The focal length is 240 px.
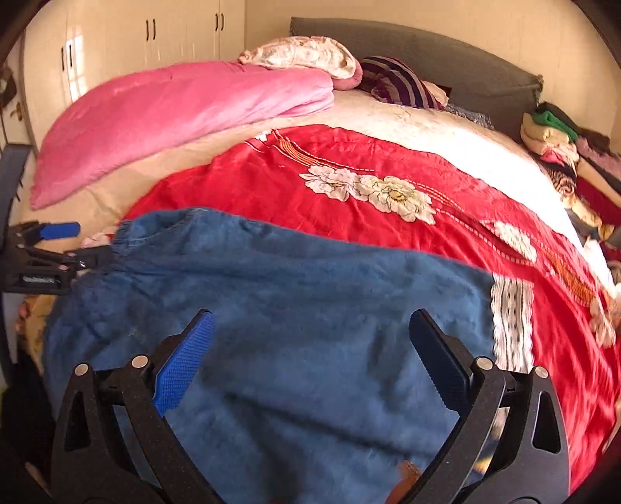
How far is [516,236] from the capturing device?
0.967ft

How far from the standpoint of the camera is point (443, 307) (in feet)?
0.661

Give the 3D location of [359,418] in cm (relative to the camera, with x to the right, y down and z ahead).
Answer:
(3.4, 11.6, 13.0)

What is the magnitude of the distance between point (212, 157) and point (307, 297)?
39.2cm

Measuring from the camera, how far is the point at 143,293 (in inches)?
7.42

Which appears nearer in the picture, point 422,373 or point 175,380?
point 175,380

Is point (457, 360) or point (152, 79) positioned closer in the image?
point (457, 360)

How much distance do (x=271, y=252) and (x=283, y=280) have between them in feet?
0.095

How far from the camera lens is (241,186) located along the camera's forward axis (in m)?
0.312

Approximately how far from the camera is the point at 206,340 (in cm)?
9.8

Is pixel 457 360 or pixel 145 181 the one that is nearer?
pixel 457 360

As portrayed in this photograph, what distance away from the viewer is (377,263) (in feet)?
0.721

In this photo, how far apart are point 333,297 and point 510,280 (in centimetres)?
22.8

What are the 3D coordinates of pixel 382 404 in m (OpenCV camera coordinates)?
(0.052, 0.113, 0.140)

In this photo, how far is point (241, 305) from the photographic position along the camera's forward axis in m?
0.194

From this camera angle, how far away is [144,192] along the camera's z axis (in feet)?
1.106

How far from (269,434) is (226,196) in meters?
0.268
